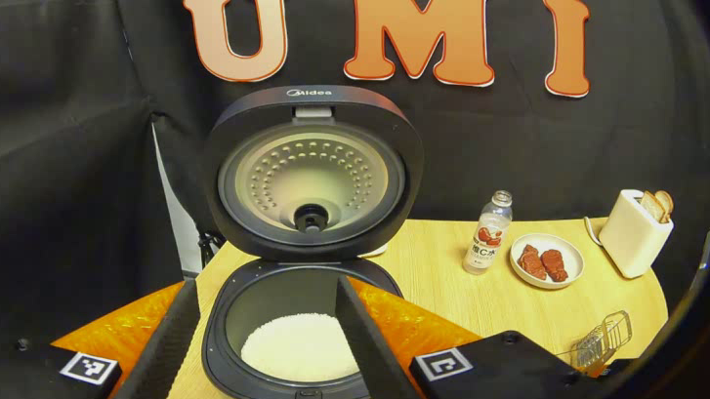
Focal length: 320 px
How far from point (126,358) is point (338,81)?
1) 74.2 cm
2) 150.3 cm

1) 74.2 cm

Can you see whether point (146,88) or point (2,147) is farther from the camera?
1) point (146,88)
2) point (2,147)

1) point (146,88)

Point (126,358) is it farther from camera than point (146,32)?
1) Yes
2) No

2) No

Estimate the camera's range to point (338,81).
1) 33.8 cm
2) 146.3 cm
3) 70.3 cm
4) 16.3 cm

3) 70.3 cm

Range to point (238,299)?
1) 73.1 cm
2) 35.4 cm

2) 35.4 cm

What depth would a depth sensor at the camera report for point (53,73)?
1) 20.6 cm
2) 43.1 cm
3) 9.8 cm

2) 43.1 cm

